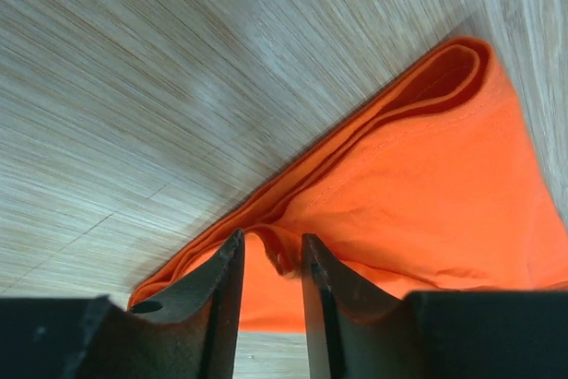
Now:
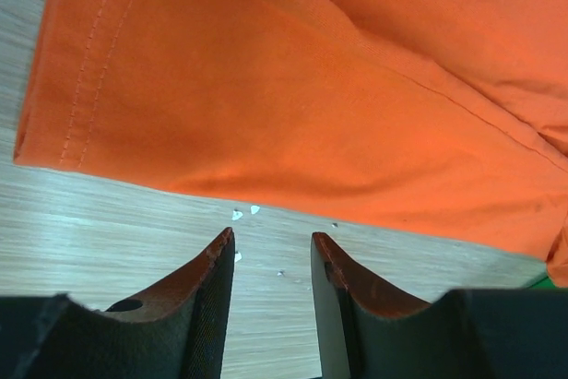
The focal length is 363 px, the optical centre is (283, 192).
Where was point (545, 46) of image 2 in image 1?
[471, 256]
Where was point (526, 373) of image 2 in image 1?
on the gripper
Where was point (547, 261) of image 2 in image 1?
hidden
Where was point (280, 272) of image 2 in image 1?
[251, 356]
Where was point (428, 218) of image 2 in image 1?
hidden
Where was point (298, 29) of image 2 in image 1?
hidden
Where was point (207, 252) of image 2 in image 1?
on the gripper
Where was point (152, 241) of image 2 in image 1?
hidden
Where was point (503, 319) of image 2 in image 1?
on the gripper
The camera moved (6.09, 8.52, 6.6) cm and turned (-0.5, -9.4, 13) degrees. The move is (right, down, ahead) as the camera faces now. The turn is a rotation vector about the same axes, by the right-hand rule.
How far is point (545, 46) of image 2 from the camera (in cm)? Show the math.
In image 1: (471, 256)
Lens distortion: small
With the camera's turn undone = (471, 256) rotated by (0.5, 9.4, -13) degrees = (564, 204)
Parallax in y = 204 - 46 = 158 px
Pixels from centre = 204 - 192 = 12 px
Depth = (focal length * move down - pixels from centre * move ahead) / parallax = (363 * 8.52 - 12 * 6.6) / 158 = (3092.76 - 79.2) / 158 = 3013.56 / 158 = 19.1 cm
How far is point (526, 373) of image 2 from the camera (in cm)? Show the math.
In image 1: it moves with the camera, so can't triangulate
Depth ~ 3.0 cm
